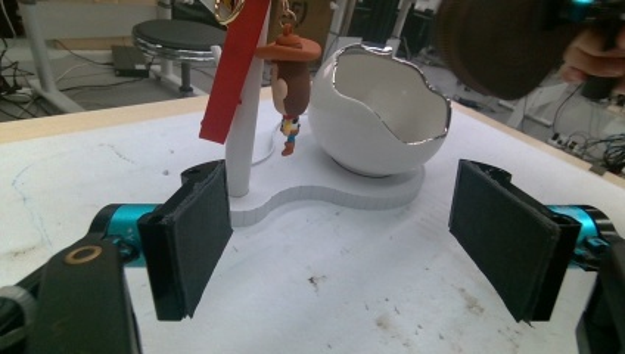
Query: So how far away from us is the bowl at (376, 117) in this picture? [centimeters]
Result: 24.7
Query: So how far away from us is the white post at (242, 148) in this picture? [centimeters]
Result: 22.5
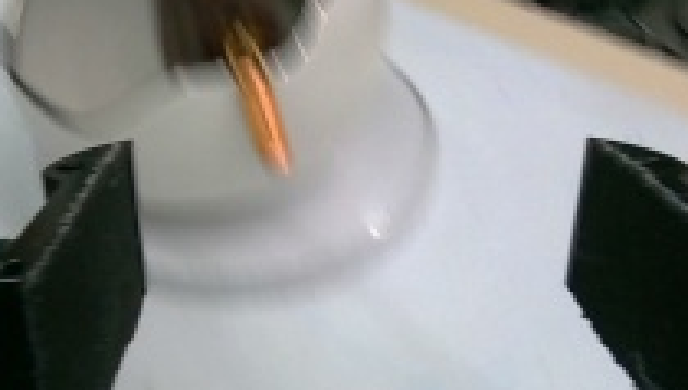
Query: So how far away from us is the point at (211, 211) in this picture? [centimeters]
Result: 25.5
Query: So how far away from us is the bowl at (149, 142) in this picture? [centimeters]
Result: 20.6
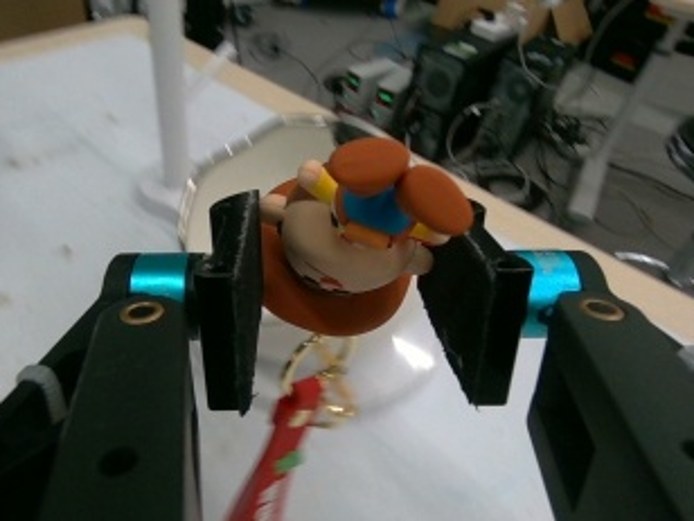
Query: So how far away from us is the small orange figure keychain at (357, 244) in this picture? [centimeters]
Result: 9.9
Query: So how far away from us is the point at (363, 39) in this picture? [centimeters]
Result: 236.6
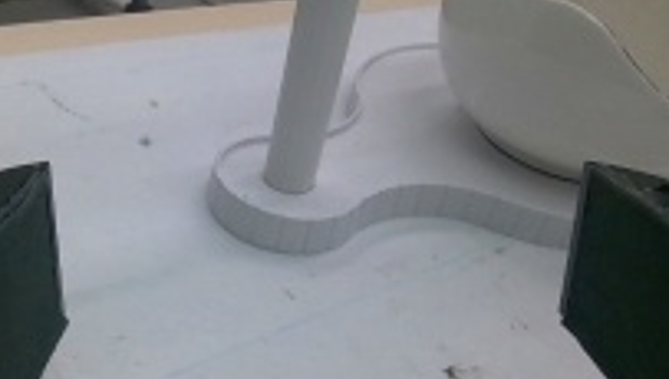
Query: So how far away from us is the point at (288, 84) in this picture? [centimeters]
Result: 24.9
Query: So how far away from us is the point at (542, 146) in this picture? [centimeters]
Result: 30.1
